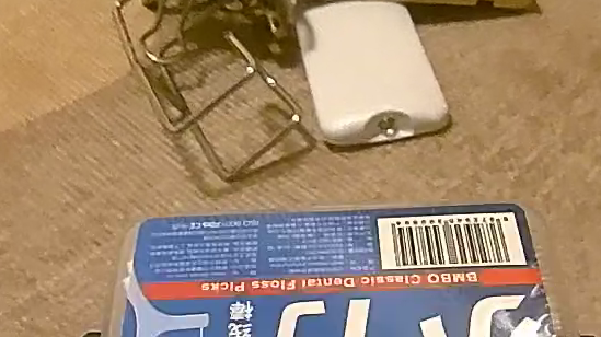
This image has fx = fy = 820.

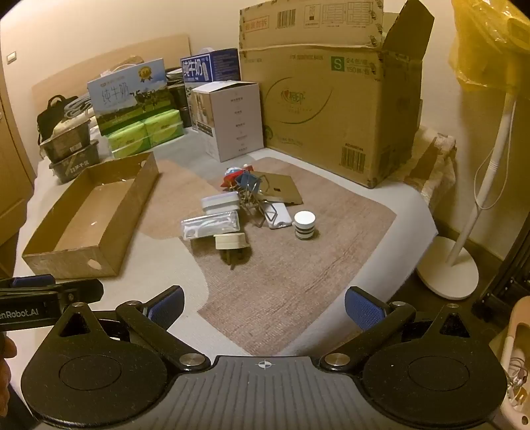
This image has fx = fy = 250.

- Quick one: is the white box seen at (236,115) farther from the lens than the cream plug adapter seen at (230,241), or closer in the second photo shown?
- farther
